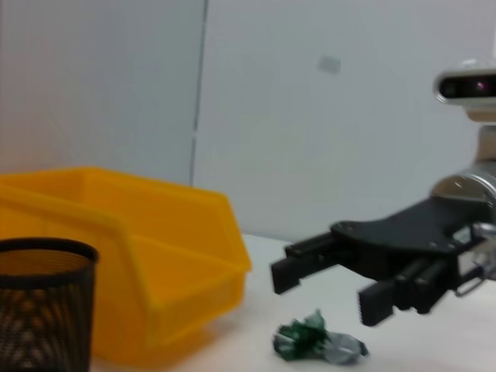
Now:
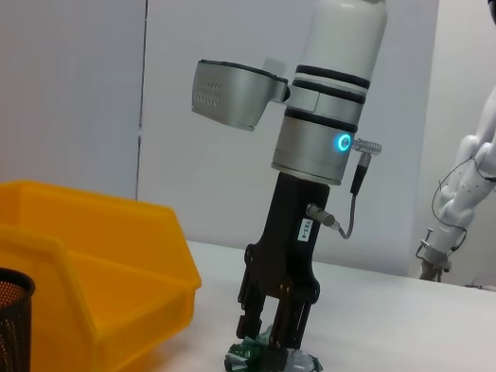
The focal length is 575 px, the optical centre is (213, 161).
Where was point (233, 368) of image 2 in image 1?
[280, 348]
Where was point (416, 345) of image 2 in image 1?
[464, 339]
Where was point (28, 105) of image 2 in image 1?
[93, 95]
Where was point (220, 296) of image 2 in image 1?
[269, 283]
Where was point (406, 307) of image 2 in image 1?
[457, 302]
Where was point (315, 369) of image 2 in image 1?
[361, 353]
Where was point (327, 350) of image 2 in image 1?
[373, 338]
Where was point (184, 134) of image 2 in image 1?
[238, 128]
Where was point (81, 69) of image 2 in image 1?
[143, 63]
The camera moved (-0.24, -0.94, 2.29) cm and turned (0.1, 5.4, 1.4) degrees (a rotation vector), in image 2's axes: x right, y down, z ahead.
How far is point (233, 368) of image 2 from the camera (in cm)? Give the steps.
Same point in image 1: (280, 348)
Lens distortion: small
With the camera's turn undone = (280, 348) rotated by (-0.1, -5.4, -1.4) degrees = (230, 347)
Disparity in y = 347 - 368 = -21 px
Pixels from centre = 347 - 161 = 186 px
Depth = (focal length × move down - pixels from centre × move ahead) / disparity = (575 × (-0.94) - 186 × 2.29) / (-21) = (-540.5 - 425.94) / (-21) = -966.44 / (-21) = 46.0 cm
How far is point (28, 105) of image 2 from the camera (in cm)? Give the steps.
Same point in image 1: (93, 95)
Lens distortion: small
With the camera's turn undone = (93, 95) rotated by (-0.1, -5.4, -1.4) degrees = (34, 98)
Disparity in y = 98 - 105 = -7 px, too small to triangulate
Depth ≈ 62.2 cm
